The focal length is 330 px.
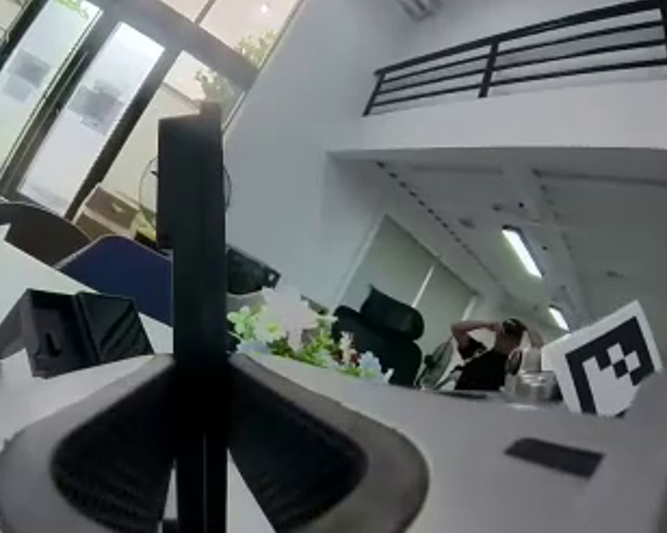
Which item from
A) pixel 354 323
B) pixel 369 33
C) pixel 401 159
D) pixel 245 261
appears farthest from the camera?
pixel 369 33

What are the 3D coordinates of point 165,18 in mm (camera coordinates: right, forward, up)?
(-1597, 2499, 2642)

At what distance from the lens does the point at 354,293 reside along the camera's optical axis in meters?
4.677

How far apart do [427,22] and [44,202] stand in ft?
17.198

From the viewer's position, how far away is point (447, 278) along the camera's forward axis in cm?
572.5

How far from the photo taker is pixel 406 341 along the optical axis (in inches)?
63.37

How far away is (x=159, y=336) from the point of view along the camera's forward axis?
512mm

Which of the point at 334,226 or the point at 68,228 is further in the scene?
the point at 334,226

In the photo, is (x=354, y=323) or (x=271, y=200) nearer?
(x=354, y=323)

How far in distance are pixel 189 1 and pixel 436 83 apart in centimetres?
290.8

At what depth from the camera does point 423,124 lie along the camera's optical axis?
2.949 metres

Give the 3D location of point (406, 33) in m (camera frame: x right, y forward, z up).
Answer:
(1.258, 4.111, 3.147)

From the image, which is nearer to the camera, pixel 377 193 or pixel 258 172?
pixel 258 172

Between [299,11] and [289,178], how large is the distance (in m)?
2.068

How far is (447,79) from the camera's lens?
304.7cm

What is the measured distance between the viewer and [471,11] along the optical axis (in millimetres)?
3311

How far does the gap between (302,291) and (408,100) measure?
257.0 centimetres

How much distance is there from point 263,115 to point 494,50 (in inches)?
94.99

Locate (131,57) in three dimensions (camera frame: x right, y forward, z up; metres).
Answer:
(-1.973, 2.468, 2.177)

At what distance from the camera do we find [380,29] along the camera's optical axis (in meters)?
3.923

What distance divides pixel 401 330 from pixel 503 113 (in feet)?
6.150

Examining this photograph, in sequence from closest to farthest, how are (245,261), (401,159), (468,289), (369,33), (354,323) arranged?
(354,323) < (245,261) < (401,159) < (369,33) < (468,289)

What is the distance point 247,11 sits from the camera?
9.995 ft
